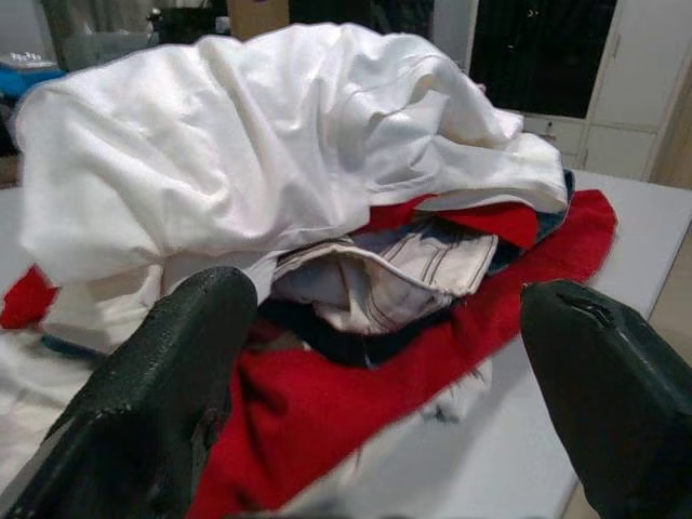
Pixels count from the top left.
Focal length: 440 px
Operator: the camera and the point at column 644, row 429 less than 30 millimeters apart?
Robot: no
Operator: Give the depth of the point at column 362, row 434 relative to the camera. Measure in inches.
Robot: The point at column 362, row 434 sits about 8.4 inches away.
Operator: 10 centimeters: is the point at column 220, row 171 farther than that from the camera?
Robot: yes
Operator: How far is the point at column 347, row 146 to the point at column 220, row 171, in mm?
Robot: About 77 millimeters.
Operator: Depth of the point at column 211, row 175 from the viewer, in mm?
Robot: Approximately 245 millimeters.
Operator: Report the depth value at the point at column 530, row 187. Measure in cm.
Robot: Looks like 31.0 centimeters.
